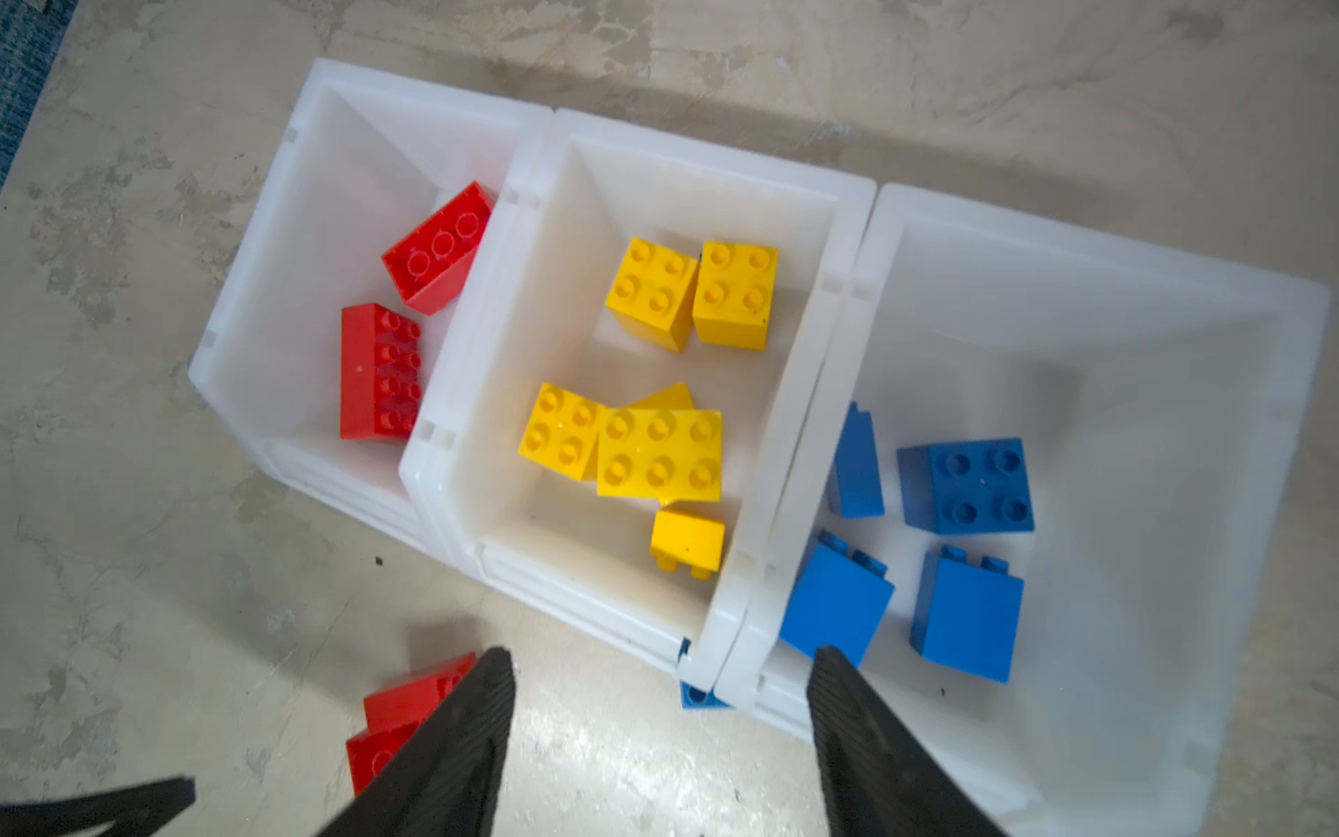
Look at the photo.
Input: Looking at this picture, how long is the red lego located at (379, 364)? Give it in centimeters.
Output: About 6.4 centimeters.
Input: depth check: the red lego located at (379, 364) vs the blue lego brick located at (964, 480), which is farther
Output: The red lego, by depth.
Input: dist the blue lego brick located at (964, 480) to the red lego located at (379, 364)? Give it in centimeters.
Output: Close to 26.9 centimeters.
